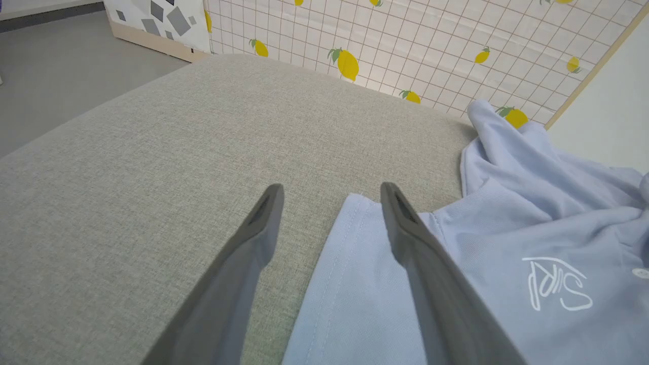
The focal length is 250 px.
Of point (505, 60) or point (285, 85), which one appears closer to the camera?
point (285, 85)

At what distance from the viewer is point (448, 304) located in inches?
2.21

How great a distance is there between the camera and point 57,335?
119 millimetres

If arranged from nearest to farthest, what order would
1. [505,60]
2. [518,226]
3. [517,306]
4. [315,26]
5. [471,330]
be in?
1. [471,330]
2. [517,306]
3. [518,226]
4. [505,60]
5. [315,26]

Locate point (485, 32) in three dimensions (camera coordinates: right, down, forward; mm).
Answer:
(459, -398, 684)

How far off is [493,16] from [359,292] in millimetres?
836

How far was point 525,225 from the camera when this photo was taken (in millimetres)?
200

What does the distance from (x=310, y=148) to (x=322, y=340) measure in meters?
0.158

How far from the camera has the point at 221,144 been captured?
231 mm

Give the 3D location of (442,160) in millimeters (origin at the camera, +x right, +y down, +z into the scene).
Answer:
(128, -13, 266)

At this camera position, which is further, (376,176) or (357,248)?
(376,176)

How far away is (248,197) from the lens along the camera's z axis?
0.194 meters

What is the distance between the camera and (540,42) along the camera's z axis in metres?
0.655

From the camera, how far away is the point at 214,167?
0.693 ft

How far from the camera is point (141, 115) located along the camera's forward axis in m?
0.253

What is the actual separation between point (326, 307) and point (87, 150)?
0.240m

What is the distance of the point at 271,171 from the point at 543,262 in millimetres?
227

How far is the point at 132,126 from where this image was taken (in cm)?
23.8

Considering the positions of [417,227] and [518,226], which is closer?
[417,227]

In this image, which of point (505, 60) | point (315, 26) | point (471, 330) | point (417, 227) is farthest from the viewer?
point (315, 26)

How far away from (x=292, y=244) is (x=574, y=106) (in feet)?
3.962

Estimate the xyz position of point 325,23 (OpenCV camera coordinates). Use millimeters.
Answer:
(6, -490, 809)

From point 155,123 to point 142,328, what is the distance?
190 millimetres
